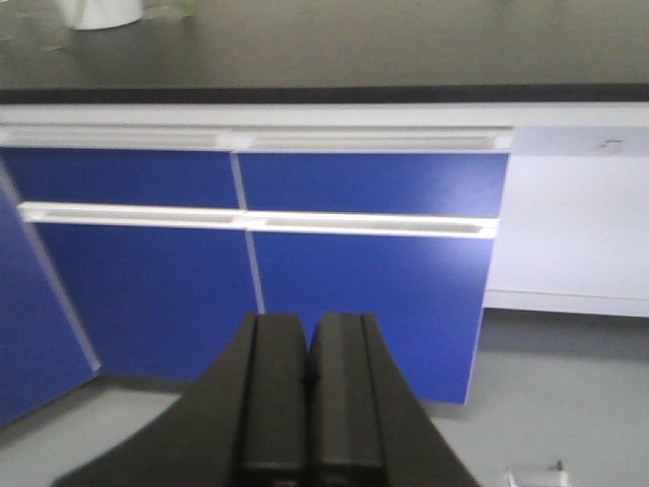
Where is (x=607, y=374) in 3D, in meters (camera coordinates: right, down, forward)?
(0.718, 0.375, 1.228)

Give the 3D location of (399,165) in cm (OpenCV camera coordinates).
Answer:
(11.9, -7.6, 69.3)

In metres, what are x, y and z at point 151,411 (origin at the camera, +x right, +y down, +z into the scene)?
(-0.351, 0.415, 1.099)

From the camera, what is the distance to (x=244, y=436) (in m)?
0.080

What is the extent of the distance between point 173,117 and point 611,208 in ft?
3.025

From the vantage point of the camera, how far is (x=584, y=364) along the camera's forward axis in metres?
1.265

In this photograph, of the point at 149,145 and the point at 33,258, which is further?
the point at 33,258

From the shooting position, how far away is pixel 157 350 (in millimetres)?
1011

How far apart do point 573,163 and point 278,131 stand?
0.679 metres

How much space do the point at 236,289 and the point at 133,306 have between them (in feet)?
0.748

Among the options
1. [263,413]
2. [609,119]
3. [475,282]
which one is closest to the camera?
[263,413]

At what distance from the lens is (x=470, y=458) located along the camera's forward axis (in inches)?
41.75

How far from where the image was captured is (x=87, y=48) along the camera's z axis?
0.859m

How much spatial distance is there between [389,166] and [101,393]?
995 millimetres

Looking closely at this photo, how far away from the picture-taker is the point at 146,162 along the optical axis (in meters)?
0.756

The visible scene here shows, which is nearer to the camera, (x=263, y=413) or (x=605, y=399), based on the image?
(x=263, y=413)

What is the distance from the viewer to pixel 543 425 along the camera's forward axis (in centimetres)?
113.7

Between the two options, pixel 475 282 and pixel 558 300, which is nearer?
pixel 475 282

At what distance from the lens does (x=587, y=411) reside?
1160 millimetres

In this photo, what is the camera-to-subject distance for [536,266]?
123.7 centimetres

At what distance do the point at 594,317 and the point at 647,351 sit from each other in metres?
0.214

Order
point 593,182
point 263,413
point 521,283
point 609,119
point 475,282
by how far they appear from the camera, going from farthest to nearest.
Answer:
point 521,283
point 593,182
point 475,282
point 609,119
point 263,413

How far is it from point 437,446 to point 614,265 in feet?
4.288
